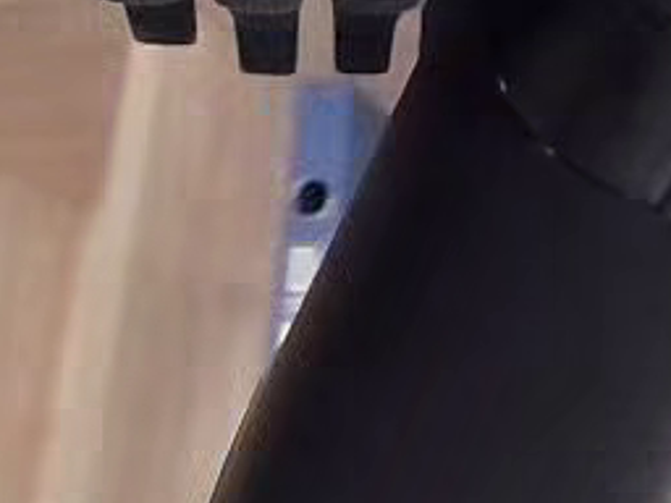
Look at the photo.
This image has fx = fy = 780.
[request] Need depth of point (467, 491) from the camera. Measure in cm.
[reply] 5.8
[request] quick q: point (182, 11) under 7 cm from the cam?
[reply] no
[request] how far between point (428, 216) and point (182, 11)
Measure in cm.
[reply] 11.1
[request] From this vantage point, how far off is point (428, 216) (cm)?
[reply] 5.6
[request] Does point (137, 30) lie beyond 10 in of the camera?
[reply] no
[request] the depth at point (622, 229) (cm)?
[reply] 5.1
